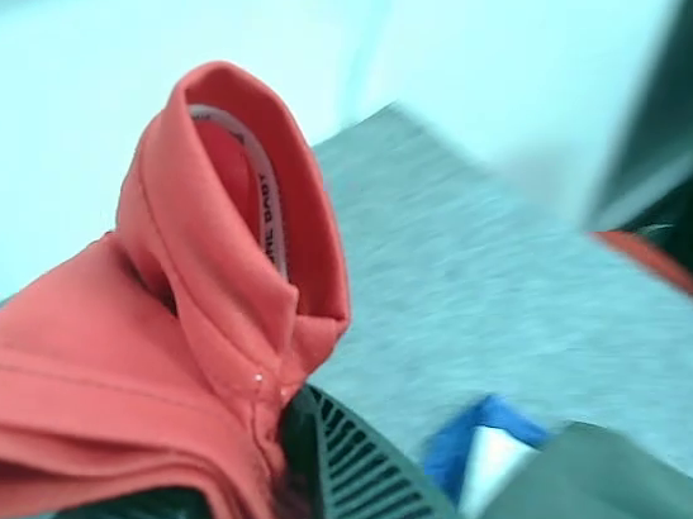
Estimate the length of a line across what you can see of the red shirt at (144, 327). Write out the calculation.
Physical span ≈ 7.3 cm
Endpoints: (97, 500), (219, 62)
Span in pixels = √((219 − 97)² + (500 − 62)²) = 455 px
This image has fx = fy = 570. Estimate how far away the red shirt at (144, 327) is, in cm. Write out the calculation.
Depth = focal length × physical span ÷ span in pixels = 570 × 7.3 ÷ 455 = 9.1 cm
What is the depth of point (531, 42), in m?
0.674
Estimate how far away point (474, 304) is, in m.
0.441
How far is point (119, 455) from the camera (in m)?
0.085
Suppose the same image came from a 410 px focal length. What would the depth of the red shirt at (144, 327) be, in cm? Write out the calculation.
Depth = focal length × physical span ÷ span in pixels = 410 × 7.3 ÷ 455 = 6.6 cm
